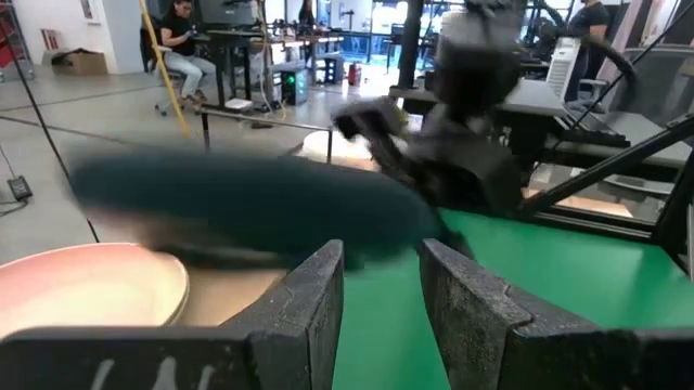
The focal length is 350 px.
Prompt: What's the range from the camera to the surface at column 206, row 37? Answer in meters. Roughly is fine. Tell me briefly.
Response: The surface at column 206, row 37 appears at a camera distance of 3.56 m.

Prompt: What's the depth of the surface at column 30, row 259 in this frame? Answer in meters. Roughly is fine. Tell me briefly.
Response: Looking through the camera, the surface at column 30, row 259 is about 0.35 m away.

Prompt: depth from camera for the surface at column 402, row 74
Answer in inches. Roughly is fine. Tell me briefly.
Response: In camera coordinates, the surface at column 402, row 74 has a depth of 39 in.

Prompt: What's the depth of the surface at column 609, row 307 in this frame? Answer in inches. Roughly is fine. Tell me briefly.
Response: The depth of the surface at column 609, row 307 is 18 in.

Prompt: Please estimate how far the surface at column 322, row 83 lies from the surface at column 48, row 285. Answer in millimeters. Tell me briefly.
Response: The surface at column 322, row 83 and the surface at column 48, row 285 are 4757 mm apart.

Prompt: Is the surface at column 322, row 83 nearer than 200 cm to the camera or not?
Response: No.

